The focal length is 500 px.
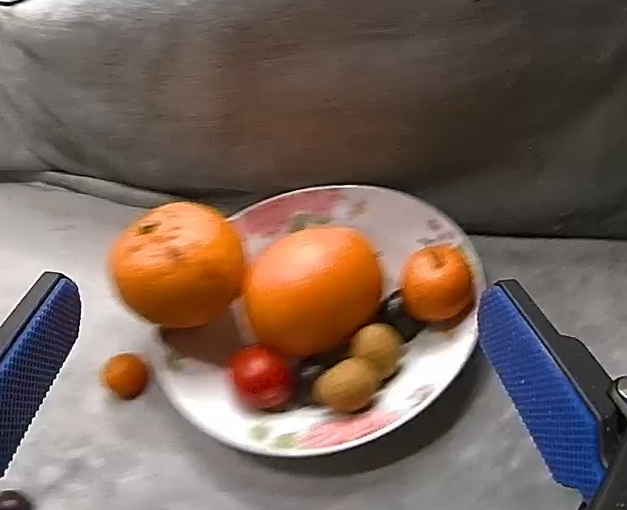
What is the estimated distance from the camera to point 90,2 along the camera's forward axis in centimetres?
27.4

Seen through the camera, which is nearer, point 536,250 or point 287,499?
point 287,499

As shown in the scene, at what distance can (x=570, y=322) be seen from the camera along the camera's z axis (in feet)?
0.83

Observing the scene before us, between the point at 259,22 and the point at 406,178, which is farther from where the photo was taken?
the point at 406,178

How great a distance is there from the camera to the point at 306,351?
0.804 ft

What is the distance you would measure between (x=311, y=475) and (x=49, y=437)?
0.16 meters

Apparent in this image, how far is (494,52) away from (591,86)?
5.7cm

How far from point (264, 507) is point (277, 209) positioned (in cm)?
18.8

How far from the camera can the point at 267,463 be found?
0.24 m

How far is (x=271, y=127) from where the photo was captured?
293mm

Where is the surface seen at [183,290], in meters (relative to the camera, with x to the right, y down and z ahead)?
(-0.061, 0.018, 0.232)

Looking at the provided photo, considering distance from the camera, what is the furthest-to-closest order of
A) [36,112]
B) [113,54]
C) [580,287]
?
[36,112] → [113,54] → [580,287]

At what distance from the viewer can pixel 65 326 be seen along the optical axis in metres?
0.10

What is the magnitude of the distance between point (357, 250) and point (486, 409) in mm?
106

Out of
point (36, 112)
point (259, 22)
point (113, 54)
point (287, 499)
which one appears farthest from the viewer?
point (36, 112)

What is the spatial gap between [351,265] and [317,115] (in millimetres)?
94

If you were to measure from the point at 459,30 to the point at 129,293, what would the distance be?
0.685ft

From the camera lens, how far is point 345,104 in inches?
10.56

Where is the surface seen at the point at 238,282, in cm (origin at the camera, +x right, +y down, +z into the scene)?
(-3.7, 1.4, 25.1)

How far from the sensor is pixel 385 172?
0.30 m

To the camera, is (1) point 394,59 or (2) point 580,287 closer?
(1) point 394,59

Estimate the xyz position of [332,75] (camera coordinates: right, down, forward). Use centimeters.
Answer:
(1.1, -9.6, 25.6)

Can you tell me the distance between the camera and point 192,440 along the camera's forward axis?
0.827 feet
